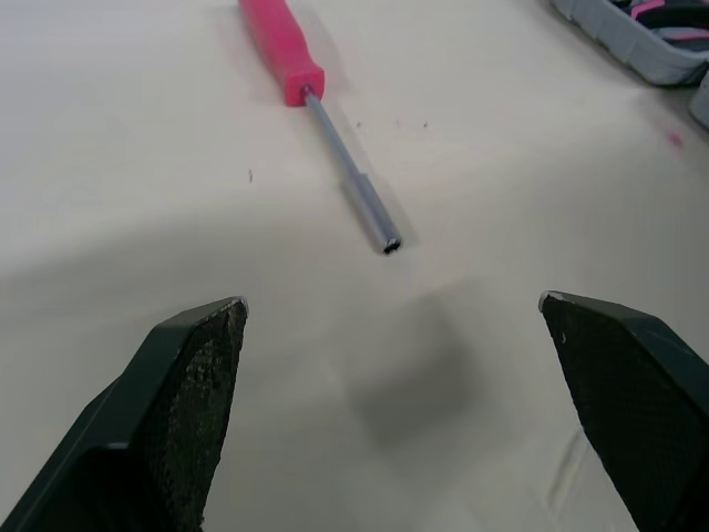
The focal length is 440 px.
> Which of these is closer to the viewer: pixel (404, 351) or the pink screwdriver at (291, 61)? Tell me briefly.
Should be pixel (404, 351).
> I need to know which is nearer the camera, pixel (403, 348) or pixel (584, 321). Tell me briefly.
I'd say pixel (584, 321).
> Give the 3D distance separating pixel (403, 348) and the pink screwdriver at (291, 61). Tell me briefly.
I get 4.7 in.
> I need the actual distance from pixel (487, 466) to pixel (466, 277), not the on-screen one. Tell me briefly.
~2.1 in
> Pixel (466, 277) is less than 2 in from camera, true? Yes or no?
no
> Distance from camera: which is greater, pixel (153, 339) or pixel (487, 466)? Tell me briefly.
That would be pixel (487, 466).
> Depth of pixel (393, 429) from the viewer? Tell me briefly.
About 4.3 in.
